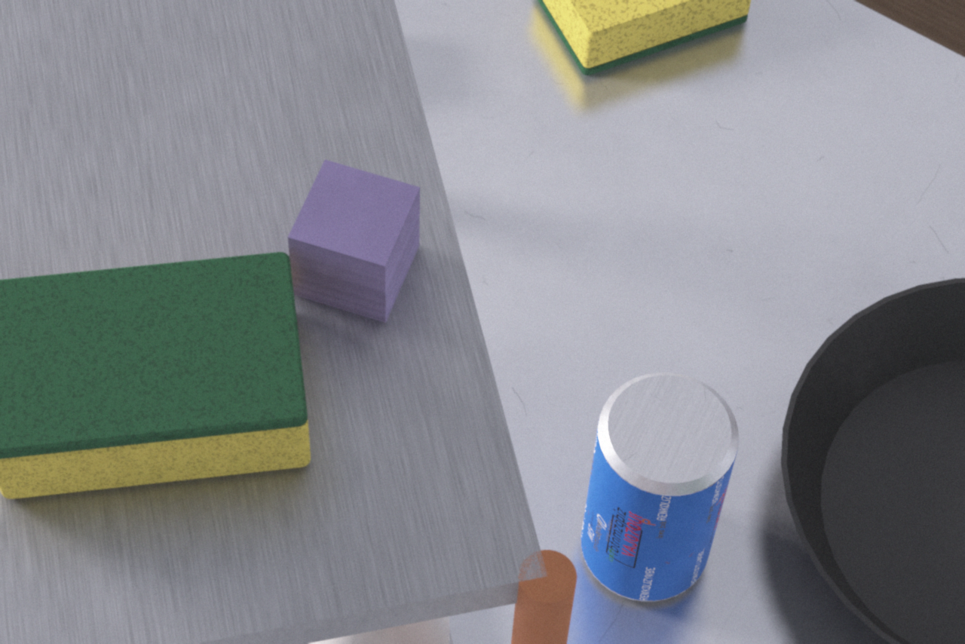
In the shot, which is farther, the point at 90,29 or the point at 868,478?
the point at 868,478

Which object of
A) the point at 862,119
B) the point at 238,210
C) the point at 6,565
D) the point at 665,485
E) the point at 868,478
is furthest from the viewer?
the point at 862,119

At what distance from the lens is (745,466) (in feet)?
3.64

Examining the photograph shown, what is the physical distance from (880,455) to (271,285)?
0.49 meters

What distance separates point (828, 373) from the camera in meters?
1.10

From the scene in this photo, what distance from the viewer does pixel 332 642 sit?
0.86 m

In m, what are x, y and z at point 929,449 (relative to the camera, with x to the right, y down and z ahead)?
(0.237, 0.067, 1.115)

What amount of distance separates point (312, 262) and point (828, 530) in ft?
1.45

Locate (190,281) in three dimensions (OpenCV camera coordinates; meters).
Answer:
(-0.100, -0.014, 0.722)

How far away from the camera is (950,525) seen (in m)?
1.09

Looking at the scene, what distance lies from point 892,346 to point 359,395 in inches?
18.50

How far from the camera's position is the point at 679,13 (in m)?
1.24

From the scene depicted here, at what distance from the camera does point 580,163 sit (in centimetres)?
121.6

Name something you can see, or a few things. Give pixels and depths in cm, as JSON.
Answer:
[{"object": "can", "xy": [657, 485], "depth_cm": 96.6}]

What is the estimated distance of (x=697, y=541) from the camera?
1018mm

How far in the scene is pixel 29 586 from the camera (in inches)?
27.42

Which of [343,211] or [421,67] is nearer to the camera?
[343,211]

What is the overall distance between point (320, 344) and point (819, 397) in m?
0.42
